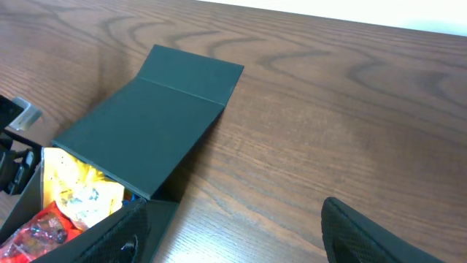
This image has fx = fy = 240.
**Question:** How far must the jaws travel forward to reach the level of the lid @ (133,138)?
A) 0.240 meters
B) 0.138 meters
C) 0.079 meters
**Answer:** A

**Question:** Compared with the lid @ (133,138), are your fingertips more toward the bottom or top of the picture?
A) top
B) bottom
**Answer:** B

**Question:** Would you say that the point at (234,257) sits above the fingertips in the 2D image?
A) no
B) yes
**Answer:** A

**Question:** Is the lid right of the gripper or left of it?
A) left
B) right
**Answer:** A

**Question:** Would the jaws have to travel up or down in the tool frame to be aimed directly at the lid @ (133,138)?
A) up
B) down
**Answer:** B

